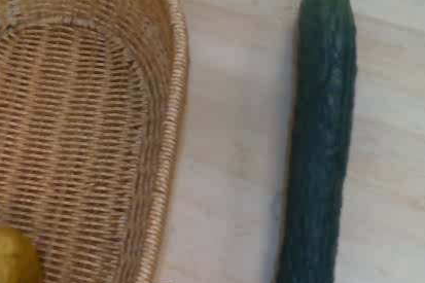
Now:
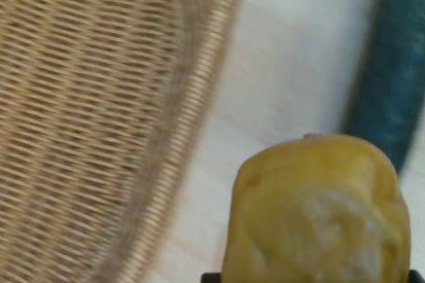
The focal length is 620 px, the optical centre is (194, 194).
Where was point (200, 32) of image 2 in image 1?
[162, 90]
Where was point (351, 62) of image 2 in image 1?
[287, 99]
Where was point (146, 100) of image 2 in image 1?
[126, 151]
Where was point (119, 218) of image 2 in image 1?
[118, 252]
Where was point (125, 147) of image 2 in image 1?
[113, 193]
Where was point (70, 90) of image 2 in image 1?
[60, 152]
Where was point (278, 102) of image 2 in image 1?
[234, 138]
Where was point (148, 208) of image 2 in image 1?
[147, 232]
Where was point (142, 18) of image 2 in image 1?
[111, 86]
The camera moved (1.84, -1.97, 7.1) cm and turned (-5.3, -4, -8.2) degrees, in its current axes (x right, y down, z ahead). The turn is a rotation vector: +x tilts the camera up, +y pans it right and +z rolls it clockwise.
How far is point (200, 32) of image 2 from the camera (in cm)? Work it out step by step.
In image 1: (162, 90)
Lens distortion: small
Without the rotation = (162, 90) rotated by (5.3, 4, 8.2) degrees = (225, 30)
Parallax in x = 225 - 200 = 25 px
Pixels from centre = 225 - 194 = 31 px
Depth = (focal length * move right - pixels from centre * move ahead) / parallax = (620 * 1.84 - 31 * 7.1) / 25 = (1140.8 - 220.1) / 25 = 920.7 / 25 = 36.8 cm
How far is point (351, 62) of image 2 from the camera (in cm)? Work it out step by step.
In image 1: (287, 99)
Lens distortion: small
Without the rotation = (287, 99) rotated by (5.3, 4, 8.2) degrees = (351, 56)
Parallax in y = 56 - 62 = -6 px, too small to triangulate
Depth ≈ 35.2 cm
